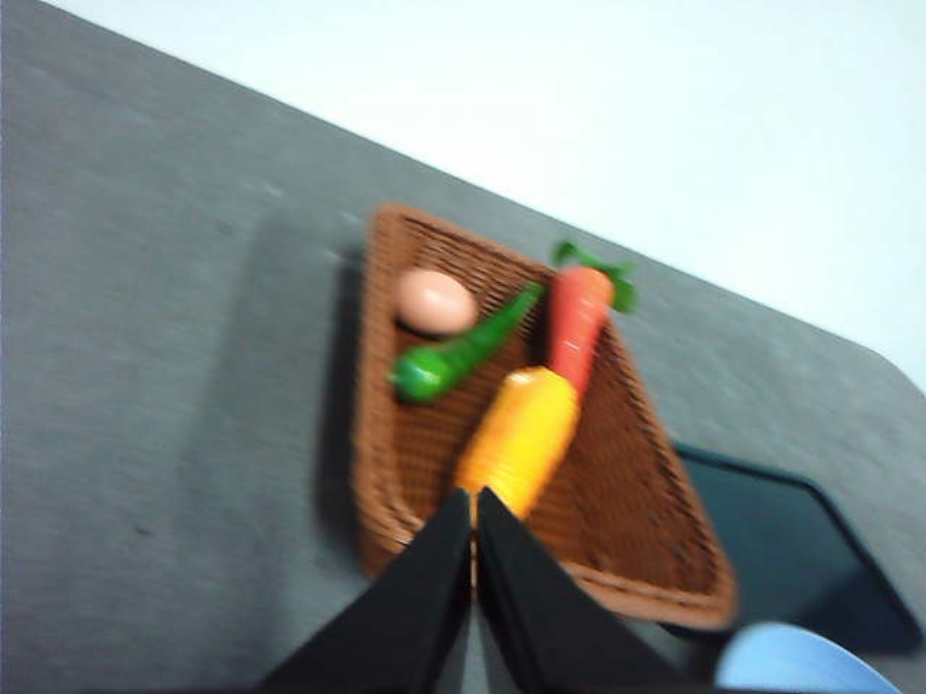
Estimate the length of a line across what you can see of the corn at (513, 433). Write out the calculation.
Real size ~ 4.7 cm
Edge pixels: (483, 417), (559, 459)
Apparent size = sqrt((559 - 483)**2 + (459 - 417)**2) = 87 px
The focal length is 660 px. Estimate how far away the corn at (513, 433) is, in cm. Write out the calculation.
Distance = focal length * real size / apparent size = 660 * 4.7 / 87 = 35.7 cm
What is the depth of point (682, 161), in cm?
81.5
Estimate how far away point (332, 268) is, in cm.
49.0
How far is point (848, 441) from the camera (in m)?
0.737
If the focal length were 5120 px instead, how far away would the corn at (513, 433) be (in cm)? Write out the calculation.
Distance = focal length * real size / apparent size = 5120 * 4.7 / 87 = 276.6 cm
